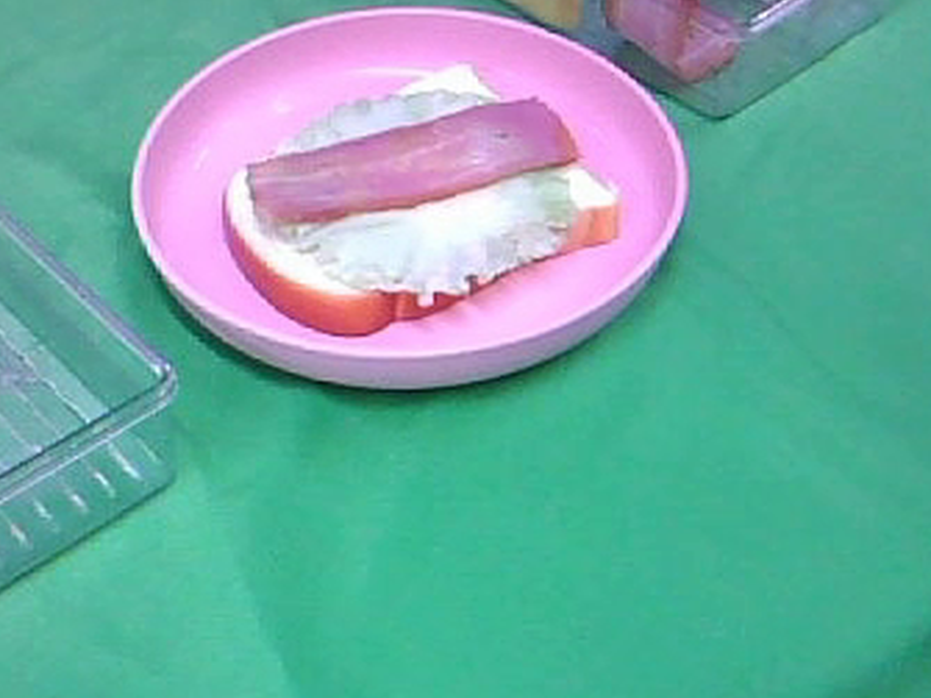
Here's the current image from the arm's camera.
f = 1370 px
Guess how far the bacon strip at 479,145 is from the lens. Round it. Use a full sentence.
Answer: From the viewpoint of this photo, the bacon strip at 479,145 is 21 inches away.
Estimate the physical length of the bacon strip at 479,145 from the picture. Round it. Use a full sentence.
Answer: Taking its longest dimension, the bacon strip at 479,145 measures about 5 inches.
Estimate, in the real 3D scene, the distance from the bacon strip at 479,145 to the green cloth at 910,474. Round it. Use a full sentence.
Answer: The green cloth at 910,474 lies at a distance from the bacon strip at 479,145 of about 8 inches.
How far into the scene is the green cloth, counting from the camera? Round it. Use a full sentence.
Answer: The estimated depth of the green cloth from the camera is 18 inches.
